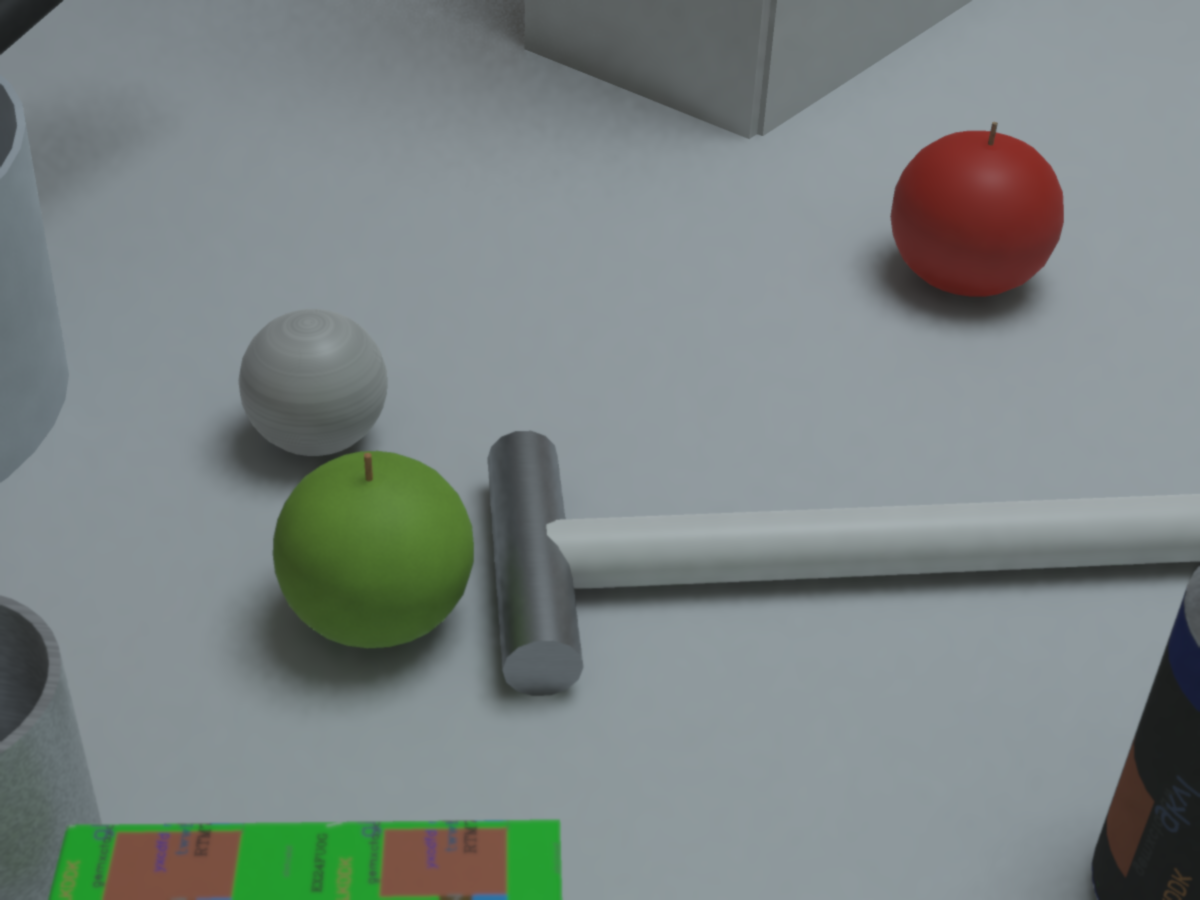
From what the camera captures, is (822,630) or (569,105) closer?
(822,630)

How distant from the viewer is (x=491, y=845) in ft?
1.063

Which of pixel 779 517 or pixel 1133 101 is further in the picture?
pixel 1133 101

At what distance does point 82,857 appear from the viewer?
0.319m

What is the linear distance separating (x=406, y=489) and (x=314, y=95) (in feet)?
1.315

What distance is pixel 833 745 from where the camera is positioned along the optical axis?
0.556 metres

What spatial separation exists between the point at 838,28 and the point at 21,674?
580 mm

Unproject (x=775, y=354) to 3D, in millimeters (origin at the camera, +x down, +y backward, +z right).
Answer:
(-41, -725, 75)

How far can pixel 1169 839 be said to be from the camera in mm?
464

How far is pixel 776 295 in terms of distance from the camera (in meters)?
0.760

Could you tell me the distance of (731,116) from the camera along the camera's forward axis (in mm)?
870

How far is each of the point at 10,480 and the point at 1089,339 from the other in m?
0.455

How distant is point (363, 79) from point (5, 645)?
0.508 metres

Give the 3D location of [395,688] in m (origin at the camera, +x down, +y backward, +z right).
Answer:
(0.080, -0.569, -0.069)

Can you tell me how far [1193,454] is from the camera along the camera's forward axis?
0.681 metres

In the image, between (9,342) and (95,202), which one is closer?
(9,342)

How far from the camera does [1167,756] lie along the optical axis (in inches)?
17.93
